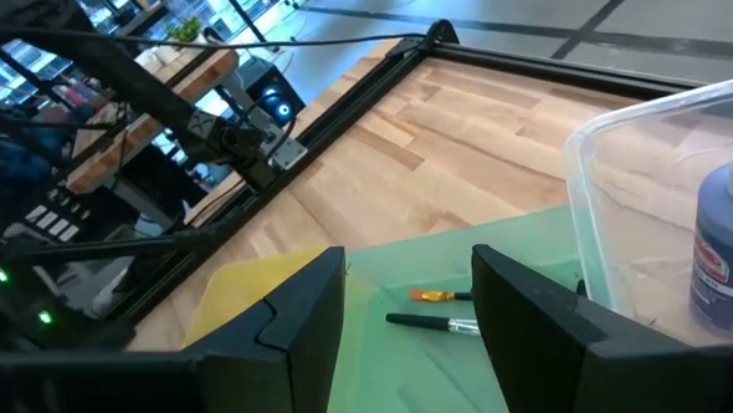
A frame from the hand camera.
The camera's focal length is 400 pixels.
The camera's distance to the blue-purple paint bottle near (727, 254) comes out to 8.1 in.
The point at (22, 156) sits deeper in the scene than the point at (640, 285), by 48.2 in.
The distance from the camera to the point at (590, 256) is 8.1 in.
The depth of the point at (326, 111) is 29.9 in.
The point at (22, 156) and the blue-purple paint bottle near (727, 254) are 79.3 in apart.
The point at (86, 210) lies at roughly 64.1 in from the camera.
